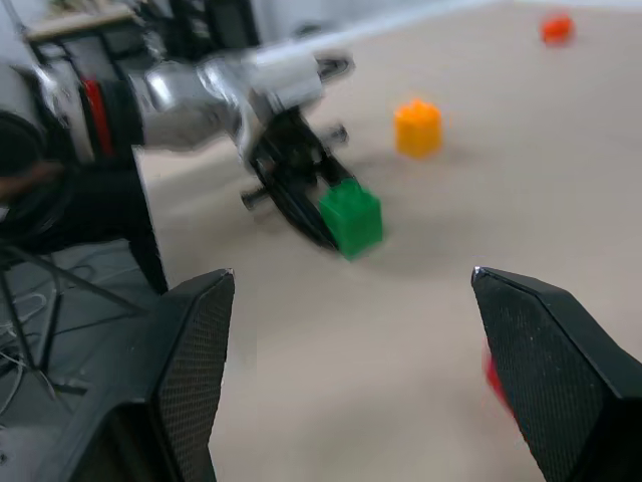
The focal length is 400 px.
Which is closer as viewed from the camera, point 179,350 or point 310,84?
point 179,350

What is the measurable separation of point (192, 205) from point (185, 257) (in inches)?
2.89

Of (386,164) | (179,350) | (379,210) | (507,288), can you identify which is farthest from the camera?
(386,164)

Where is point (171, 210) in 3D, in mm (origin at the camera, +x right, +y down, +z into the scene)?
(-126, -25, 348)

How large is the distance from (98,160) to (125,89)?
0.057 meters

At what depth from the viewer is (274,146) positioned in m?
0.291

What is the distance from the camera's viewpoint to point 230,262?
27.6cm

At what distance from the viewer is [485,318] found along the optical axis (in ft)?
0.321

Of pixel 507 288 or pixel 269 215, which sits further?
pixel 269 215

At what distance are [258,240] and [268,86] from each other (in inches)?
4.20

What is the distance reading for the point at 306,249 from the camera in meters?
0.272

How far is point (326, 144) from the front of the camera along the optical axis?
0.338 meters

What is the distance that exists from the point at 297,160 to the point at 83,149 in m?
0.157

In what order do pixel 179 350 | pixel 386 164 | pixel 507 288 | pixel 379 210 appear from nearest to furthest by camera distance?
pixel 179 350 → pixel 507 288 → pixel 379 210 → pixel 386 164

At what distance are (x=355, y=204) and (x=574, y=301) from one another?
0.186m

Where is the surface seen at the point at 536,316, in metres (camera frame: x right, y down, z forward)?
(0.041, 0.015, 0.074)

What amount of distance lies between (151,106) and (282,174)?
11.3 cm

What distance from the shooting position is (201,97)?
0.999 feet

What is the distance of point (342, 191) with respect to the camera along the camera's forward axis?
0.265m

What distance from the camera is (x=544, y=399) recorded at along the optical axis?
72mm

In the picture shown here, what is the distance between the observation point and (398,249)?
25.6 centimetres

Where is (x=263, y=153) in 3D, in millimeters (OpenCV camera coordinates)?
(-39, -63, 294)

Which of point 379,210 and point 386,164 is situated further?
point 386,164
